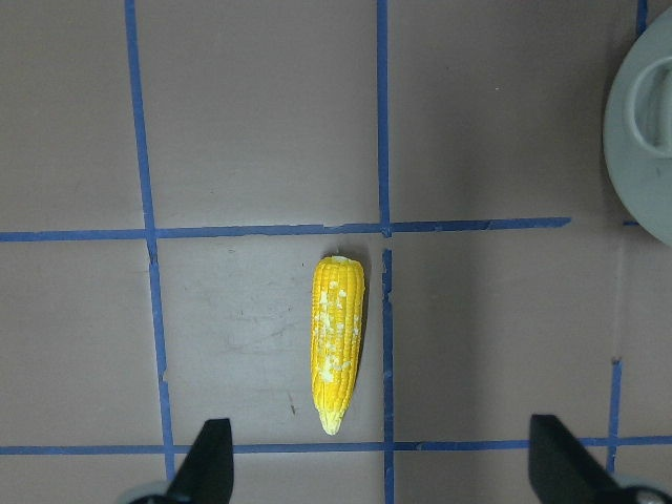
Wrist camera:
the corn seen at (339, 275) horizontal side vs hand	Left.
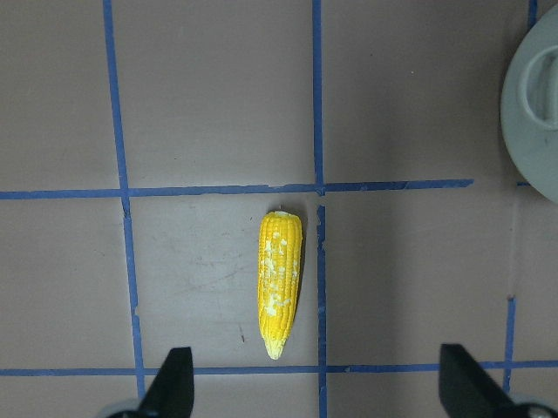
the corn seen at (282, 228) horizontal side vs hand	Left.
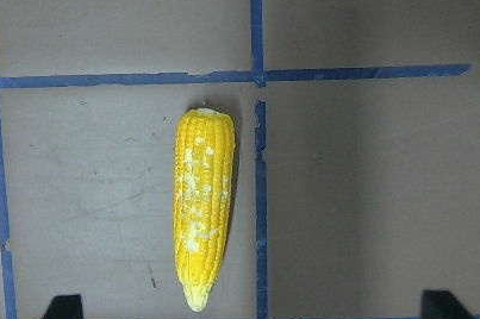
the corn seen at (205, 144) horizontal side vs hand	Left.
